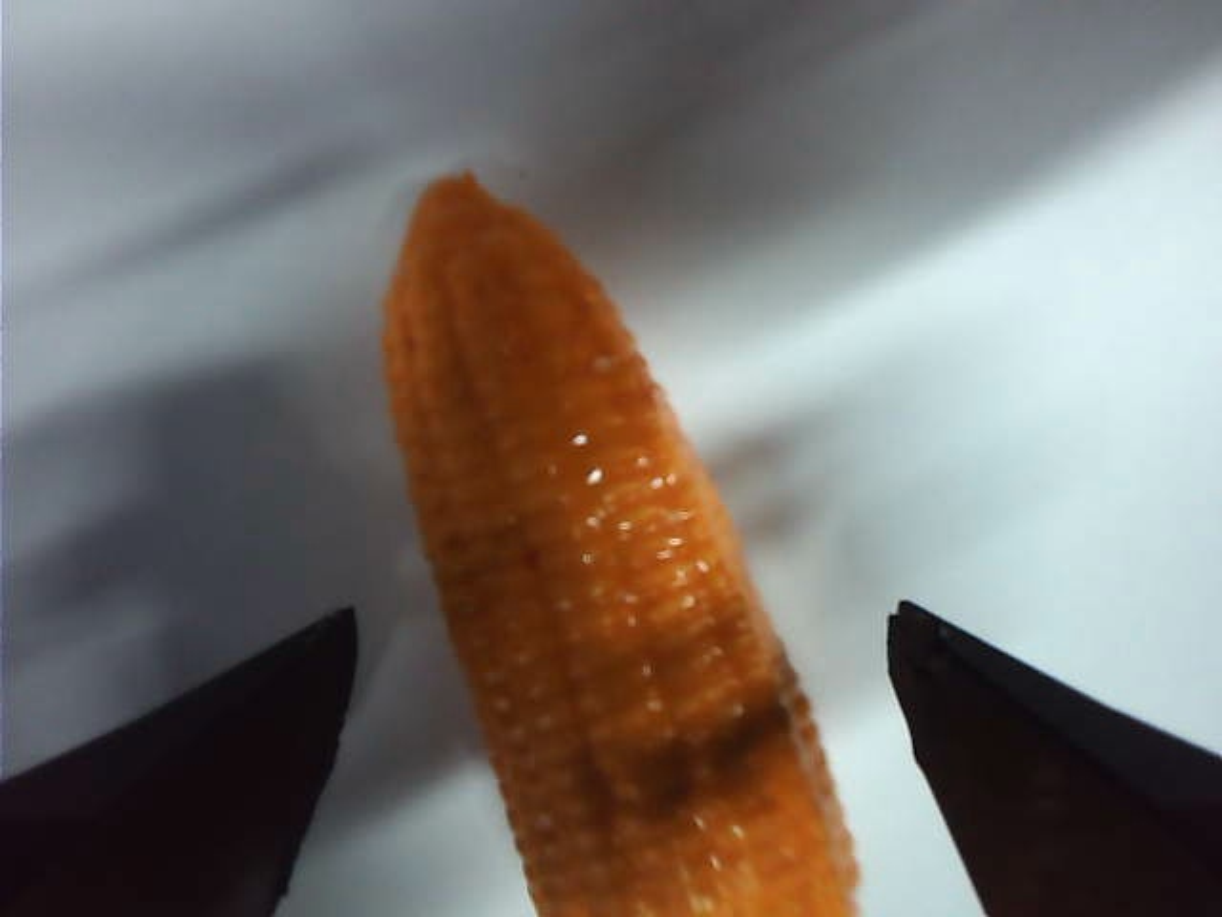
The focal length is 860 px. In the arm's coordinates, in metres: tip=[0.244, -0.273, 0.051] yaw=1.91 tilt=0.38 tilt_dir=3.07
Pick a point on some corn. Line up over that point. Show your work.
Corn: at (602, 633)
Where the gripper would land: (625, 635)
Offset right in the picture ≈ -0.005 m
Offset up in the picture ≈ 0.003 m
Picture right, in the arm's axes = (cos(yaw), sin(yaw)) = (cos(1.91), sin(1.91)) = (-0.333, 0.943)
Picture up, in the arm's axes = (-sin(yaw), cos(yaw)) = (-0.943, -0.333)
Move = offset right × picture right + offset up × picture up = -0.005 × (-0.333, 0.943) + 0.003 × (-0.943, -0.333) = (-0.001, -0.006) m
Target = tip + move = (0.244, -0.273) + (-0.001, -0.006) = (0.243, -0.279) m
Distance to move = √((-0.001)² + (-0.006)²) = 0.006 m
Lined up before the move (within 0.02 m)? 0.006 < 0.02, so yes
